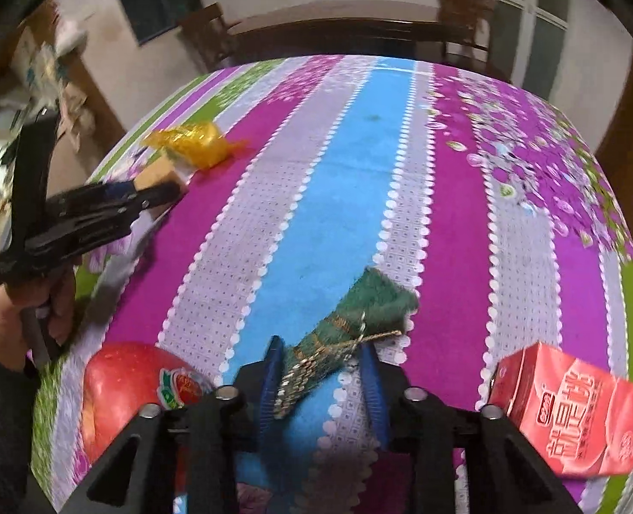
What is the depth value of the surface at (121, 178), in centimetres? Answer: 29.0 centimetres
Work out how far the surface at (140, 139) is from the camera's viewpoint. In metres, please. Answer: 0.348 metres
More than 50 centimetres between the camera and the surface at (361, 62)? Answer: Nope
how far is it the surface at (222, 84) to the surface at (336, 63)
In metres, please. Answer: 0.211 metres
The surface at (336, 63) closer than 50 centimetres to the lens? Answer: Yep
